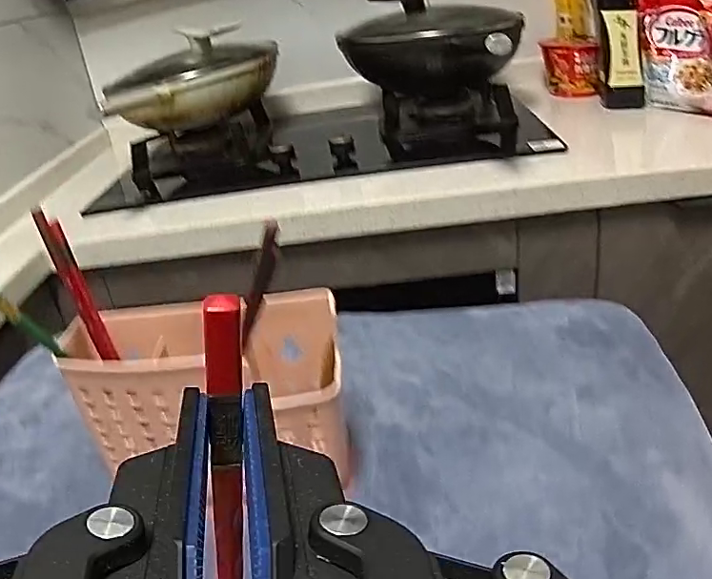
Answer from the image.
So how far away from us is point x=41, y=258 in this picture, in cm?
about 78.0 cm
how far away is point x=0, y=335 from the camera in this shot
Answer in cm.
about 67.4 cm
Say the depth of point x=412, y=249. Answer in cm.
about 78.1 cm
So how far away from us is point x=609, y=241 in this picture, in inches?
about 30.2 in
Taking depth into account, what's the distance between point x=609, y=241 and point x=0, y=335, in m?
about 0.832 m
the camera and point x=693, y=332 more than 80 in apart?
nope
